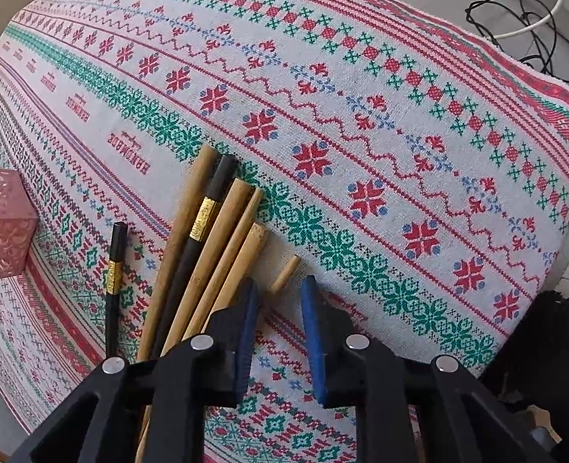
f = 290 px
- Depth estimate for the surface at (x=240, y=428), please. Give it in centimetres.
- ~13.5 centimetres
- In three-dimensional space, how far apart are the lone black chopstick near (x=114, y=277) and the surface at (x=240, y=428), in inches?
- ~4.3 inches
